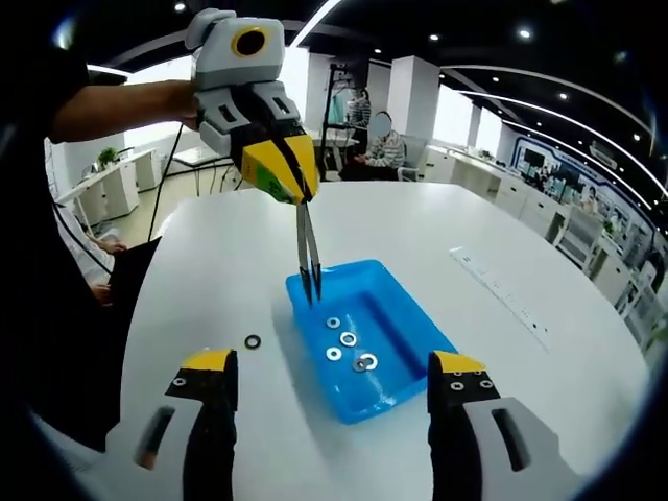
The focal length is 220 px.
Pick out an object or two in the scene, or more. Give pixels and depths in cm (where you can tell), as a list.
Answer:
- table (210,262): 32.7 cm
- blue container (391,403): 13.4 cm
- tweezers (308,252)

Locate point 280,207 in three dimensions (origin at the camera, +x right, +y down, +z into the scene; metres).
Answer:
(-0.134, -0.118, 0.519)

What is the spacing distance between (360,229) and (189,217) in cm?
41.4

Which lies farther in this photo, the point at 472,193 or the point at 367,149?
the point at 367,149

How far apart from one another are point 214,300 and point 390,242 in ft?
1.073

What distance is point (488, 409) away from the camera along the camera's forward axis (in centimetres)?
6.7

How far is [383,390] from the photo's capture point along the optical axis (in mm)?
186

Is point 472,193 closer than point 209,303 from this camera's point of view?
No

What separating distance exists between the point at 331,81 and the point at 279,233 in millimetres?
1702

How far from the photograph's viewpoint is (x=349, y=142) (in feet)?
6.705

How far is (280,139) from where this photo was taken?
5.23 inches

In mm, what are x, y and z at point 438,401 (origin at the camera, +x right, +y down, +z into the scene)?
(58, 81, 93)

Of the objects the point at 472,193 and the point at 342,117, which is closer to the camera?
the point at 472,193

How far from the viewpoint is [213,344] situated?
0.210 metres

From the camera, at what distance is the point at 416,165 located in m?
2.127

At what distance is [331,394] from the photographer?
0.159 m

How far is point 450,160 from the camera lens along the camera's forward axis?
2.549m

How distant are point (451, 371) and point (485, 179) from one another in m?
3.587
